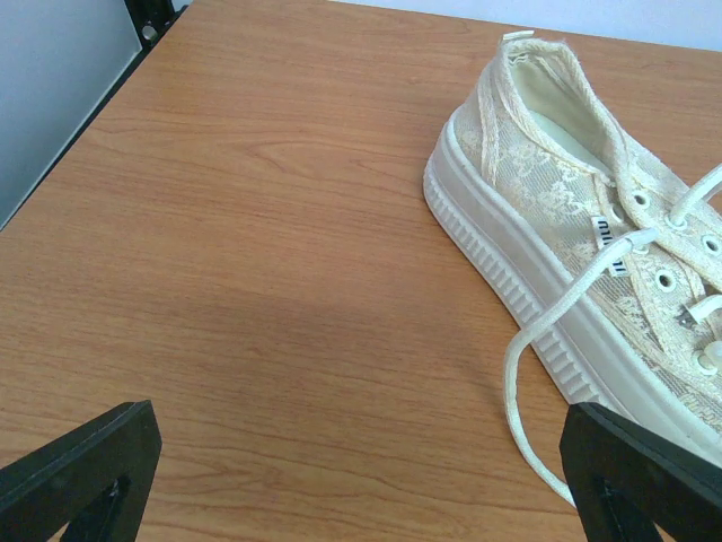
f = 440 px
the surface at (360, 517) distance from the surface at (461, 387)	2.6 inches
the surface at (290, 18) distance to camera	14.4 inches
the surface at (549, 195) observed depth	7.2 inches
